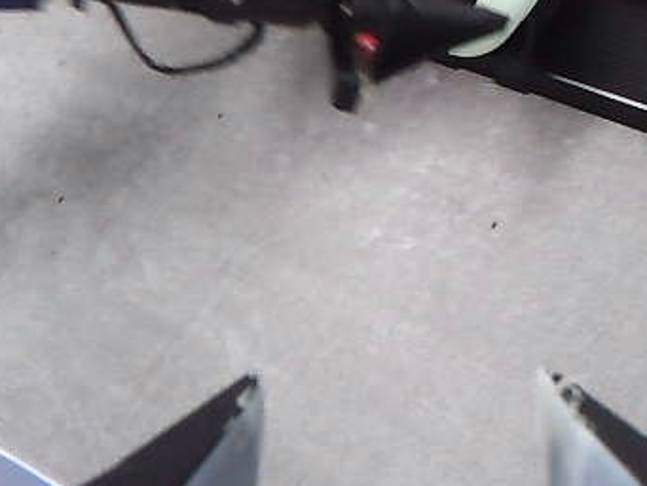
Point x=638, y=29 vs point x=40, y=67: is the first one nearer the camera?
yes
Point x=467, y=19 vs point x=462, y=141: is the first one nearer the camera?
yes
Point x=446, y=177 vs point x=640, y=445: is the first one nearer the camera?
no
At what distance from the camera does point x=213, y=299 appear? Roughly is fine. Say it as you would aloud.
fifty-five centimetres
In the actual world, point x=462, y=141 is how far from point x=40, y=67? Roughly is fine. Say it as you would aloud.
thirty-three centimetres
Based on this photo, what's the distance between point x=640, y=445 and point x=446, y=177? Roughly is fine. Say it as you would aloud.
forty-five centimetres
